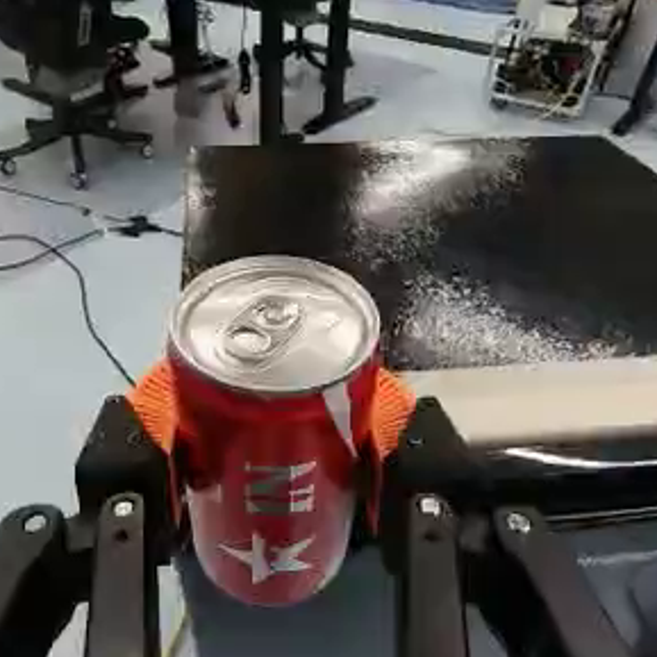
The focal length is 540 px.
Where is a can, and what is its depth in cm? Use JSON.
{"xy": [276, 333], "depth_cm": 15.7}
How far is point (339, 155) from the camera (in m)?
0.58
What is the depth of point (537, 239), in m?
0.46
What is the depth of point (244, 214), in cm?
49.1
